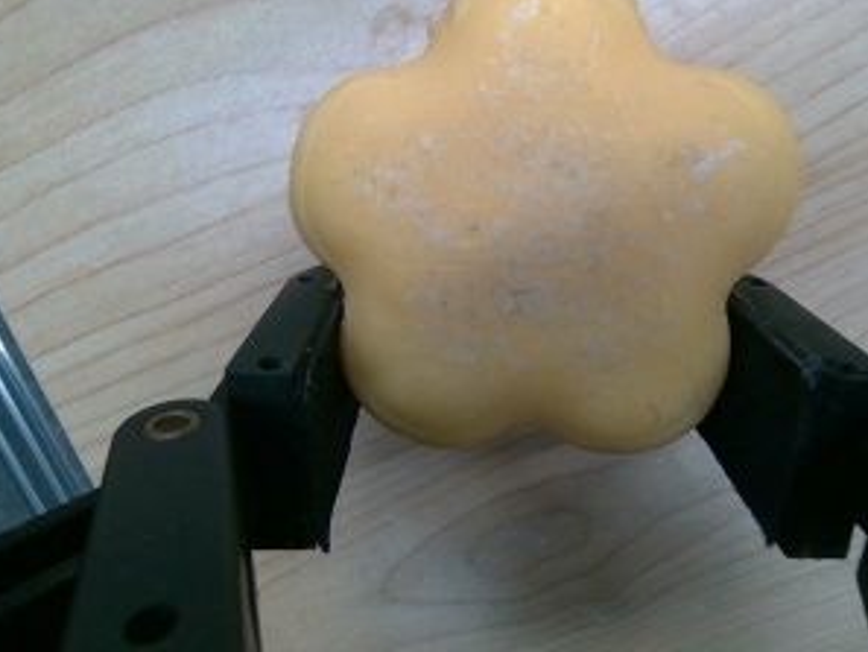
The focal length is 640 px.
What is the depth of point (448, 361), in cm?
7.5
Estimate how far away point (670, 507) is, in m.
0.12
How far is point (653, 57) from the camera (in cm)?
7.1
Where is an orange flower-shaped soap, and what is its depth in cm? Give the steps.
Position in the image: (547, 176)
Opposite edges: (308, 122), (727, 296)
Span in pixels = √((727 - 308)² + (296 - 122)²) = 454 px
Physical span ≈ 5.4 cm
Distance = focal length · physical span / span in pixels = 640 · 5.4 / 454 = 7.6 cm
